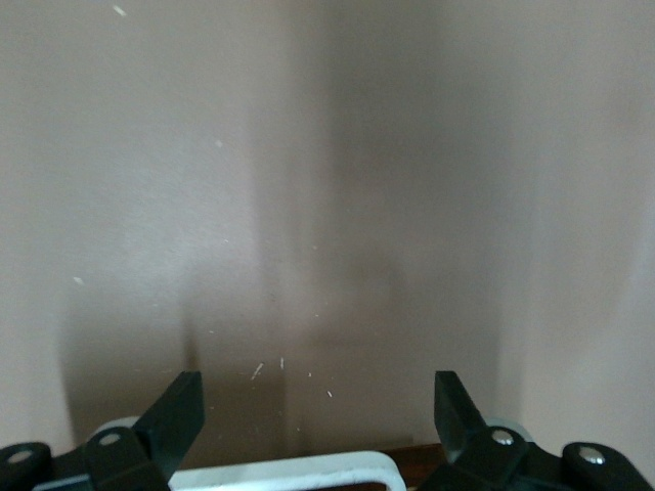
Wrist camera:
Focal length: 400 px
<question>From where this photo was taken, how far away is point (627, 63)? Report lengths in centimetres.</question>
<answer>It's 32.2 centimetres away.</answer>
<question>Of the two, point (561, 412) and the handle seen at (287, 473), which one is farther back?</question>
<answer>Point (561, 412) sits farther back.</answer>
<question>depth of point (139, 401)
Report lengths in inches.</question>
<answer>12.4 inches.</answer>
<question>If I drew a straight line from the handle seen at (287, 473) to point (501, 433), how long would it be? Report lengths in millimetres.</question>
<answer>Approximately 145 millimetres.</answer>
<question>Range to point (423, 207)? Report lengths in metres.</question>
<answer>0.319 metres from the camera.</answer>
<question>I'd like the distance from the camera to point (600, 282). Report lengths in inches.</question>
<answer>About 14.0 inches from the camera.</answer>
